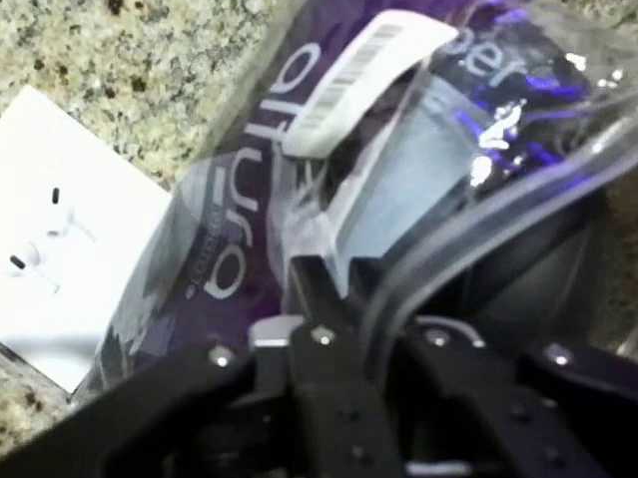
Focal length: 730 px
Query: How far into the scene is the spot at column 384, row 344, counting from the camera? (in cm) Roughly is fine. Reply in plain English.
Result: It's 14 centimeters away.
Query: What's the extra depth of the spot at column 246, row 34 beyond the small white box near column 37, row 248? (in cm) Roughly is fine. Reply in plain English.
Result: It's 6 centimeters farther away.
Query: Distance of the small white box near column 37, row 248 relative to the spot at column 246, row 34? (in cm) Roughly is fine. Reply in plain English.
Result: About 15 centimeters, straight-line.
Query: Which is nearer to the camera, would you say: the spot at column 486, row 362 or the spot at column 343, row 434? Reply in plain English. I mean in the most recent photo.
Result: It looks like the spot at column 343, row 434 is nearer.
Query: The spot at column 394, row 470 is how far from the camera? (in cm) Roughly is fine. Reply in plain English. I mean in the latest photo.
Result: 9 centimeters, roughly.
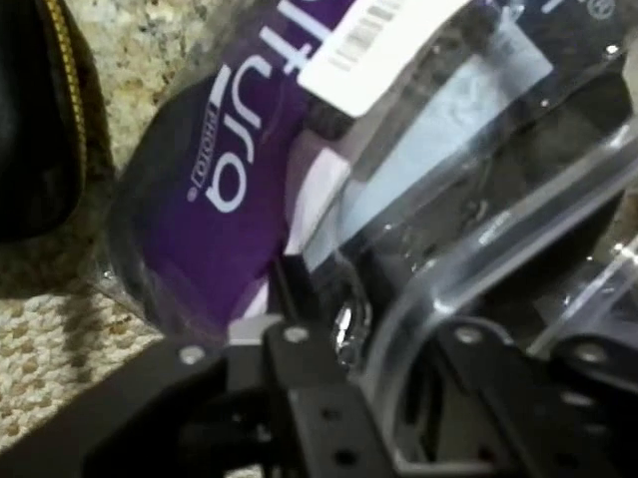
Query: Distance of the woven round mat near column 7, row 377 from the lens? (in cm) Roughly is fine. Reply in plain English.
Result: Close to 32 centimeters.
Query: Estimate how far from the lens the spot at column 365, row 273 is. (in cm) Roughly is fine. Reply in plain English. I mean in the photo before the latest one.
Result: 15 centimeters or so.
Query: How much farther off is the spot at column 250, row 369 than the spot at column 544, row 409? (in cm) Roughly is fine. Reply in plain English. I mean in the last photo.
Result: 2 centimeters farther.
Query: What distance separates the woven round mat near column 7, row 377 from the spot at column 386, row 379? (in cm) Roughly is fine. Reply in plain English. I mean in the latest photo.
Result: Best guess: 23 centimeters.
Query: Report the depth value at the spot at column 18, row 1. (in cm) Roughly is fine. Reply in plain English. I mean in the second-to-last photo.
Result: Around 34 centimeters.
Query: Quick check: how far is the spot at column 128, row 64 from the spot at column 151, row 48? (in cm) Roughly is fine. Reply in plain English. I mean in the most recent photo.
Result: They're about 1 centimeter apart.
